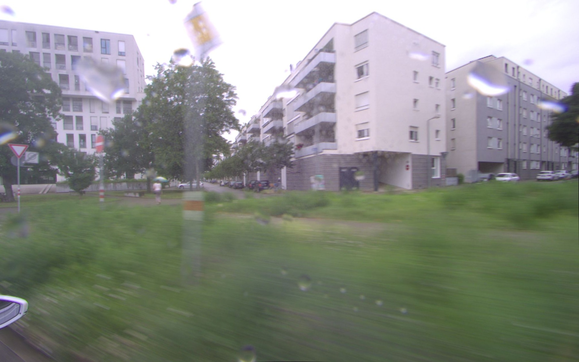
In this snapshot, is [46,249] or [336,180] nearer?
[46,249]

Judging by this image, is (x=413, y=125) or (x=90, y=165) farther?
(x=413, y=125)

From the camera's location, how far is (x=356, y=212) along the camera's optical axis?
1009 centimetres

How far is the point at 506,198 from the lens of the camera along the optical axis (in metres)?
9.28

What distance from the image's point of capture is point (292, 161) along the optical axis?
37.9 meters

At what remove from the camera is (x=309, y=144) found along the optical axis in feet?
121

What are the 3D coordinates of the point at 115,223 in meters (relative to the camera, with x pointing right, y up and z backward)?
(-3.49, -0.72, -5.94)

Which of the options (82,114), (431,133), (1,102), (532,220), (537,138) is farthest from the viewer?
(537,138)

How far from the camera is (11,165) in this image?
2237 cm

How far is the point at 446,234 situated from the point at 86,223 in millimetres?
5315

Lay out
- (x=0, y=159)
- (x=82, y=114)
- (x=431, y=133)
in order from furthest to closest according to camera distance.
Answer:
1. (x=82, y=114)
2. (x=431, y=133)
3. (x=0, y=159)

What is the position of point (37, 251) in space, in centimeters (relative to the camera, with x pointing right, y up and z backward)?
(-324, -80, -380)

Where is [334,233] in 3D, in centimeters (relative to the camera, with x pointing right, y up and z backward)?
(81, -81, -535)

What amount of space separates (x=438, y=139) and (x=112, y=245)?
35.5 meters

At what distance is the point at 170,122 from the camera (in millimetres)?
36144

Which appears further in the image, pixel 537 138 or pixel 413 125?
pixel 537 138

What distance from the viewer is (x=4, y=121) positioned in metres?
22.4

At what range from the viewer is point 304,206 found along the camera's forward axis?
11217 mm

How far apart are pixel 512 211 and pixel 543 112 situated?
64720 mm

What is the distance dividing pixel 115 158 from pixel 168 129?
738cm

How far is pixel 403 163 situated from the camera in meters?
31.7

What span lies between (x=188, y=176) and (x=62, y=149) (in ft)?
45.1

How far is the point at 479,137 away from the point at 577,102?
17.7 meters
